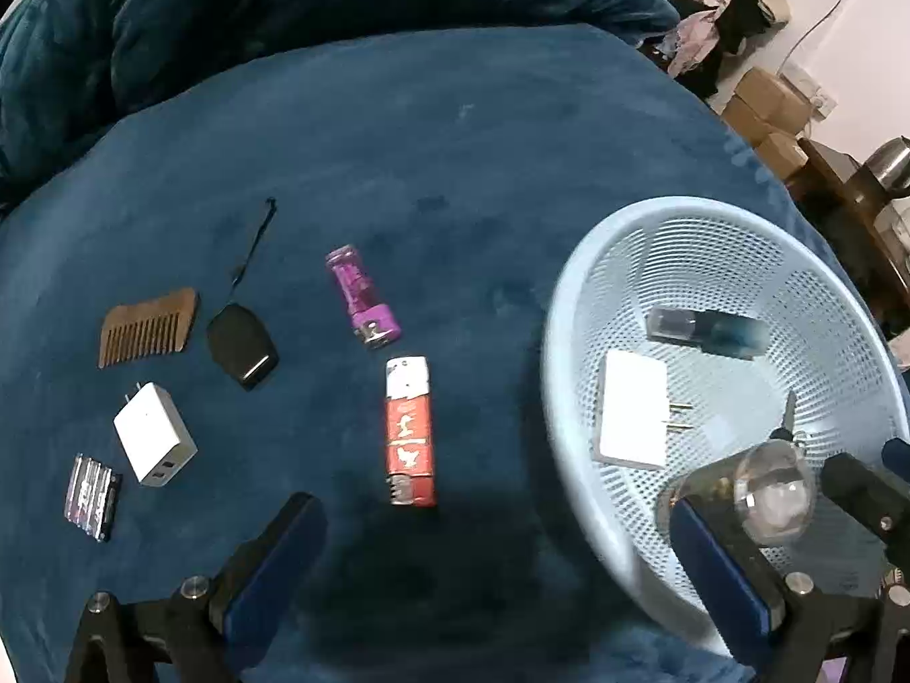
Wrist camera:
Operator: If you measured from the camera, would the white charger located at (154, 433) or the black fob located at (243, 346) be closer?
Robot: the white charger
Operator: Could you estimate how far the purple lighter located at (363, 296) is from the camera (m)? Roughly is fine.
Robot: about 0.24 metres
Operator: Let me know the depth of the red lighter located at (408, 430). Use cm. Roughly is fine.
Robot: about 21 centimetres
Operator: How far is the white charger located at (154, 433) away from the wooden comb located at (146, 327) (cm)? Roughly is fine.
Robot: about 10 centimetres
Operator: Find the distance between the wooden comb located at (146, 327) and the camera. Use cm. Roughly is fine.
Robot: about 21 centimetres
